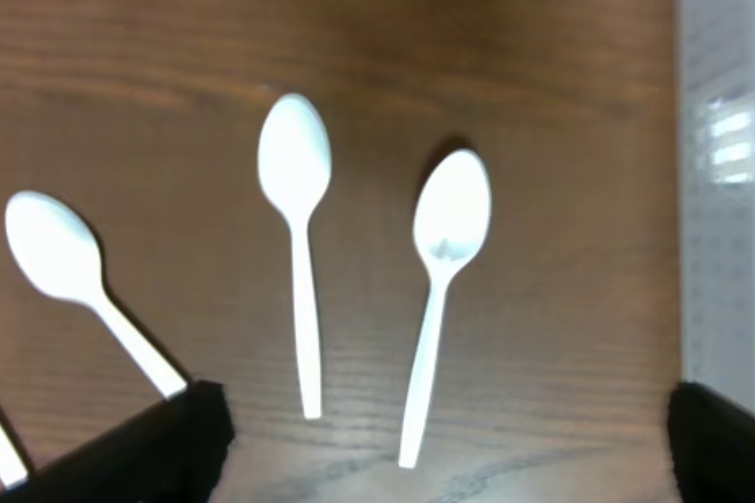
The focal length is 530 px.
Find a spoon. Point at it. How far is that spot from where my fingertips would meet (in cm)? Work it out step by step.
Where the fingertips would meet: at (436, 411), depth ~ 9.5 cm
Spoon: at (455, 206), depth ~ 27.7 cm
Ahead = object depth - fingertip depth = 27.7 - 9.5 = 18.2 cm
Right of the fingertips ~ 0.8 cm
Down from the fingertips ~ -4.3 cm
Total distance = sqrt(ahead**2 + right**2 + down**2) = sqrt(18.2**2 + 0.8**2 + (-4.3)**2) = 18.7 cm
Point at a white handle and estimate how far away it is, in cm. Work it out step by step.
Position in the image: (422, 382)
Edge pixels: (407, 468), (438, 281)
Size in the image = sqrt((438 - 407)**2 + (468 - 281)**2) = 190 px
Actual size ~ 10.2 cm
Depth = focal length * actual size / size in the image = 530 * 10.2 / 190 = 28.5 cm
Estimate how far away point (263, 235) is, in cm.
28.1
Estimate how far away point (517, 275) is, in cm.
29.0
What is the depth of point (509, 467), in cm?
28.8
